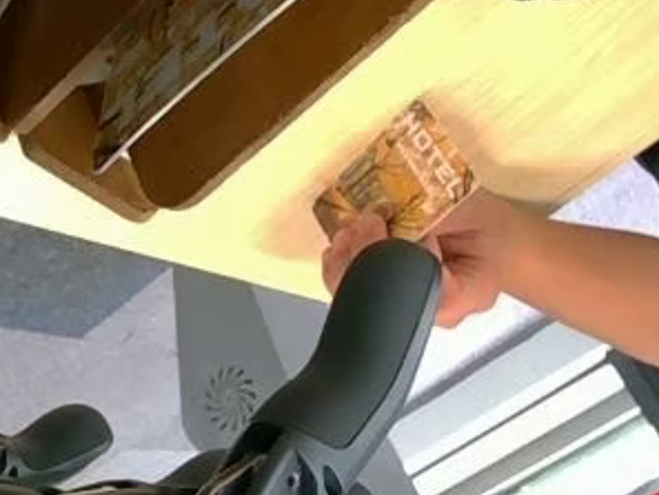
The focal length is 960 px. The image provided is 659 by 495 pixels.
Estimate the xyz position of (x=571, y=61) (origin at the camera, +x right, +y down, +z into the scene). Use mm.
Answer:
(109, -86, 451)

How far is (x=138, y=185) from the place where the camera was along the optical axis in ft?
0.602

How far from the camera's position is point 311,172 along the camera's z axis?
456 millimetres

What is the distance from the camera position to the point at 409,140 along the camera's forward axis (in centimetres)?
44.7

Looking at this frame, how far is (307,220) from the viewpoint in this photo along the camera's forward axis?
498mm

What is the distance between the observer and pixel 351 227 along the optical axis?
47.6cm

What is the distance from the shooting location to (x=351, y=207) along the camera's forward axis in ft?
1.554

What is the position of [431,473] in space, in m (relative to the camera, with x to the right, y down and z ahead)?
(0.334, 0.770, 3.407)

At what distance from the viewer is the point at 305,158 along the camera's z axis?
0.444 meters

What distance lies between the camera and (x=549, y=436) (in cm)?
345.8

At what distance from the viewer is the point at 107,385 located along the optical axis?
2.484 meters

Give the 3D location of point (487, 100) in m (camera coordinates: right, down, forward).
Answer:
(0.072, -0.069, 0.455)

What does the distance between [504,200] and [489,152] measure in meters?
0.052
